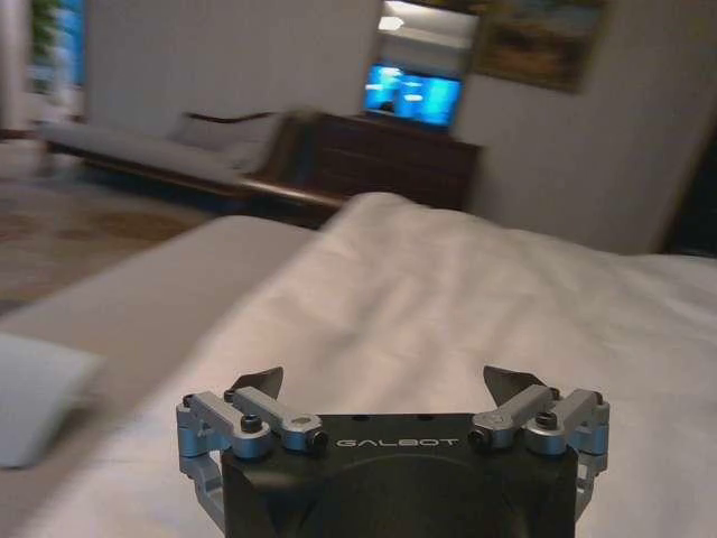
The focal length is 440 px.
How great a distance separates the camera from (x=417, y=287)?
2.497ft

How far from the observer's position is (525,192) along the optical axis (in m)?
3.37

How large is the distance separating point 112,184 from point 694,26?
4.16m

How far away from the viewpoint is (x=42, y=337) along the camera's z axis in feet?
2.29

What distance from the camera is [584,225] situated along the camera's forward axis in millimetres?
3390

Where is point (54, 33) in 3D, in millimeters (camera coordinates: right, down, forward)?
(-2757, -2174, 3944)

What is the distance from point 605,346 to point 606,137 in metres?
3.07

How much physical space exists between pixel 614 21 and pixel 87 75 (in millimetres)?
3896

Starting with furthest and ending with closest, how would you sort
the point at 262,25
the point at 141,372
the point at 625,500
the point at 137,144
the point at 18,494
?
the point at 262,25
the point at 137,144
the point at 141,372
the point at 18,494
the point at 625,500

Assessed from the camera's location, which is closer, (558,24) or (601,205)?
(558,24)

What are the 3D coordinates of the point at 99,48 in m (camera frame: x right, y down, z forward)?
(-2.020, -1.745, 3.381)

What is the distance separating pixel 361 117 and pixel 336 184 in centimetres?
54.0

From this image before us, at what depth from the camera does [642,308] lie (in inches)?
36.90

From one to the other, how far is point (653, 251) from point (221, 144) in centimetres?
340.2

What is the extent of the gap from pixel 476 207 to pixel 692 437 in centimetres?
307.8

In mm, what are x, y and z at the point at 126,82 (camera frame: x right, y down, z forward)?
(-1839, -1507, 3433)

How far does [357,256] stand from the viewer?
811mm

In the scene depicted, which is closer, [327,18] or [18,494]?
[18,494]

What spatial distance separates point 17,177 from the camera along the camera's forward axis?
286.7 cm

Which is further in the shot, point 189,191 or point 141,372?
point 189,191

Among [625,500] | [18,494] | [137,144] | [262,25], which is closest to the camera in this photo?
[625,500]

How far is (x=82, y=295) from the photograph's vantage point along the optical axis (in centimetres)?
85.4

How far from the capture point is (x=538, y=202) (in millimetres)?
3379
